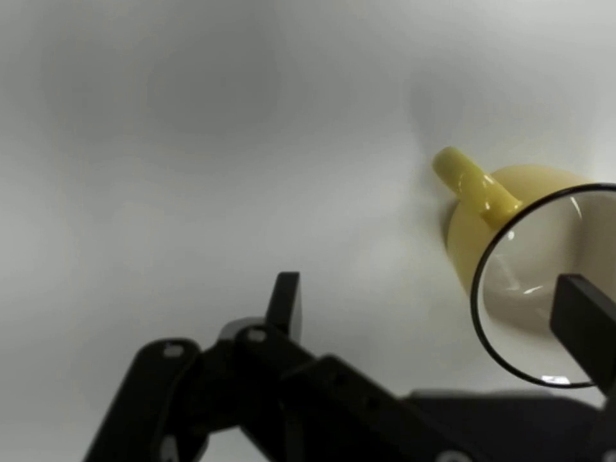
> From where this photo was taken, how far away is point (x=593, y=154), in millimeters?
240 millimeters, roughly.
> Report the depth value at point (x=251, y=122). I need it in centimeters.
It's about 25.0 centimeters away.
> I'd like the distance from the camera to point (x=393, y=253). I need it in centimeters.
The camera is 26.9 centimeters from point (x=393, y=253).
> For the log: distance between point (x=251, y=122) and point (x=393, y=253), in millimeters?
That's roughly 107 millimeters.
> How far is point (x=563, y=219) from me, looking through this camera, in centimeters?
I'd estimate 24.6 centimeters.
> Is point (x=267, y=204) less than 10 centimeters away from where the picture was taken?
Nope.
